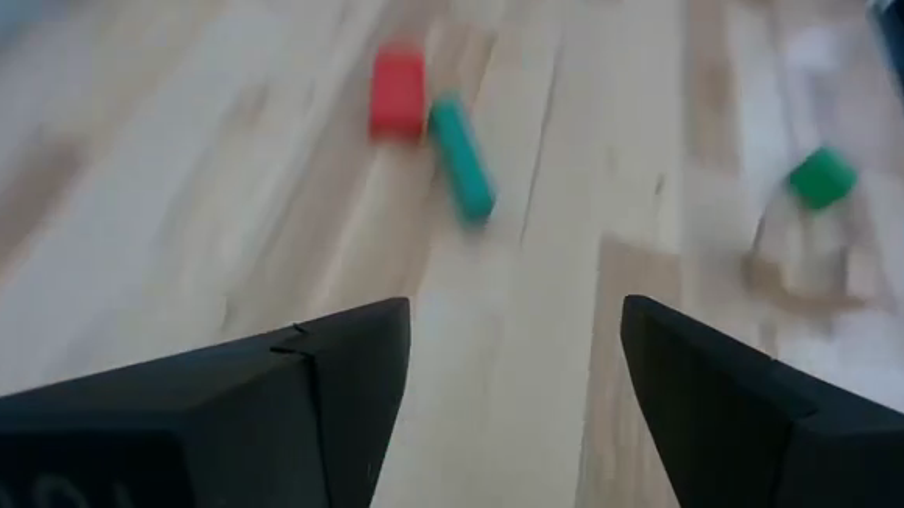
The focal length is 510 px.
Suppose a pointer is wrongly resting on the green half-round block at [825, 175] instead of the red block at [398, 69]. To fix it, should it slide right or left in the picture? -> left
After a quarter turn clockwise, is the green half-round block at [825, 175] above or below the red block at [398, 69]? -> below
